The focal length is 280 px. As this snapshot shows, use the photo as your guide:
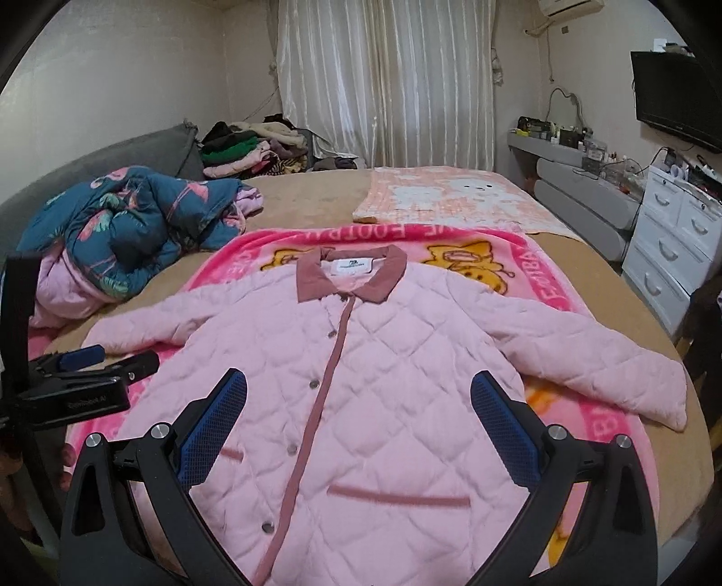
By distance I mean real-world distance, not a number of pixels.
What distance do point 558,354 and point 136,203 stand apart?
117.4 cm

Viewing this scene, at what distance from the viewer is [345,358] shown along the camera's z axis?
388 millimetres

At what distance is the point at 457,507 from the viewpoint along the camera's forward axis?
0.645 feet

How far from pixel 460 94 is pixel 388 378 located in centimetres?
279.0

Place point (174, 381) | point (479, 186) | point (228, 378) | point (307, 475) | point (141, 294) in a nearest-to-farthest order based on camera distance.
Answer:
1. point (228, 378)
2. point (307, 475)
3. point (174, 381)
4. point (141, 294)
5. point (479, 186)

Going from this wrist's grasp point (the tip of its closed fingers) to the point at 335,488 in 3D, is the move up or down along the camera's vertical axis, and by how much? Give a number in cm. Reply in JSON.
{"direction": "down", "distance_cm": 15.6}

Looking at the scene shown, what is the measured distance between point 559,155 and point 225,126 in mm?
2657

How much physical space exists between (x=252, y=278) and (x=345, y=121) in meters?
2.418

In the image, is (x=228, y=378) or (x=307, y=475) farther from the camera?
(x=307, y=475)

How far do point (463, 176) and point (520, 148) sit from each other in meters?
1.401

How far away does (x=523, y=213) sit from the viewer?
2.819 feet

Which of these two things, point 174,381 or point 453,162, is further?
point 453,162

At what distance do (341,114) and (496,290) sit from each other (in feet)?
8.343

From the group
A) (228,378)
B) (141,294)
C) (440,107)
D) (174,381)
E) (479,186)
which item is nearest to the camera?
(228,378)

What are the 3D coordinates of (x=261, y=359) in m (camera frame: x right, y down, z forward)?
(-0.147, 0.095, 0.393)

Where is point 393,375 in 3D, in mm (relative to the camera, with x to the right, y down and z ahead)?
(46, 104, 351)

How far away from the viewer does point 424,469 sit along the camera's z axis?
9.44 inches

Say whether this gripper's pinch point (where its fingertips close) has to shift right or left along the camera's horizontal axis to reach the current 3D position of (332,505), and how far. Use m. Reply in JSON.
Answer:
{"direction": "left", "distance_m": 0.026}

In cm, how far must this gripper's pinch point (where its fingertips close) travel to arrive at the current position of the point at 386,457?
18.8

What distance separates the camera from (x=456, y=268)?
23.10 inches

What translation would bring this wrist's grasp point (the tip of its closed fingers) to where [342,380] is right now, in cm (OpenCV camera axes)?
(-2.2, 7.5, 22.3)

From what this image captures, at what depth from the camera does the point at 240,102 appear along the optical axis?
2.237m

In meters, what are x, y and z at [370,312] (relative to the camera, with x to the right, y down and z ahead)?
(0.020, 0.027, 0.468)

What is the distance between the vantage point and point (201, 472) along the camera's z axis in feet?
0.218

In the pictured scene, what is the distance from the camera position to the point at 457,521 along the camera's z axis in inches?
7.20

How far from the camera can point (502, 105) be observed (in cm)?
200.9

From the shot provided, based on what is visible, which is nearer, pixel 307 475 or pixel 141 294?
pixel 307 475
